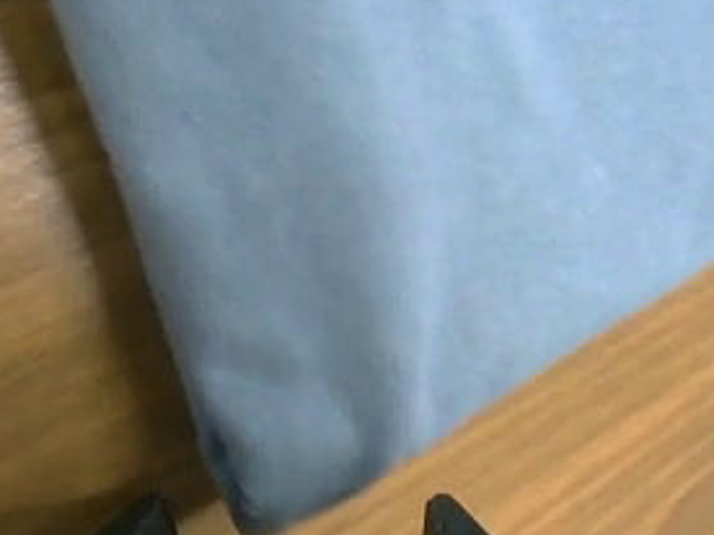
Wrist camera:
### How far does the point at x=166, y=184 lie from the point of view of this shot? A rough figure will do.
approx. 0.12 m

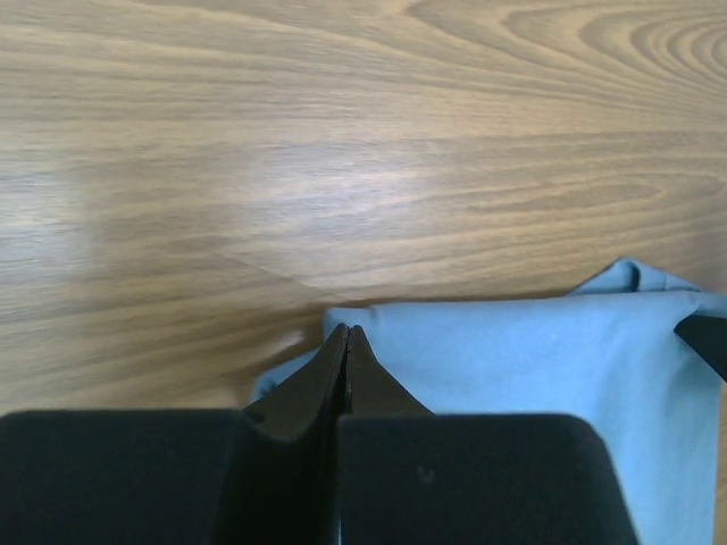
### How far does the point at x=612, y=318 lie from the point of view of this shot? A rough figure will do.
approx. 0.22 m

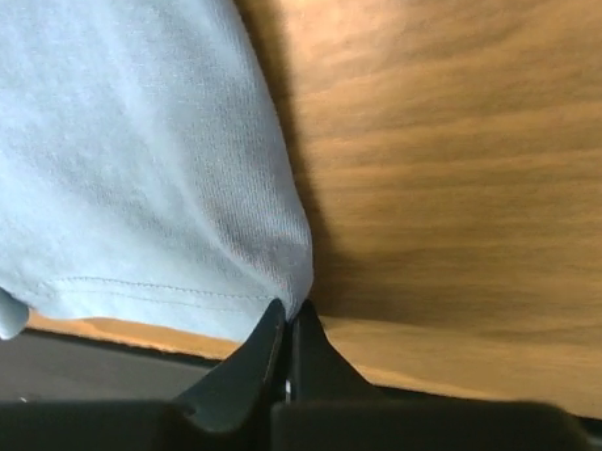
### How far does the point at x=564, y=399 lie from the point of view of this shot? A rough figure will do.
approx. 0.13 m

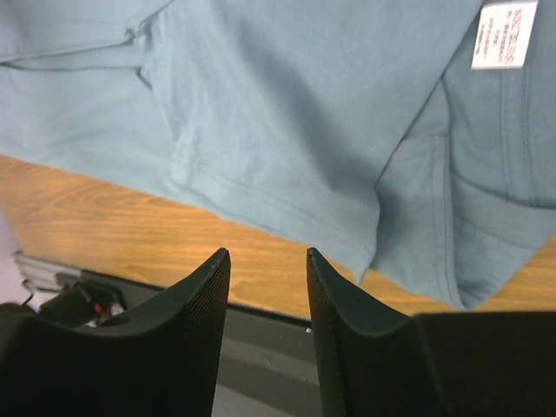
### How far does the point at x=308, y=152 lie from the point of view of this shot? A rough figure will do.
approx. 0.23 m

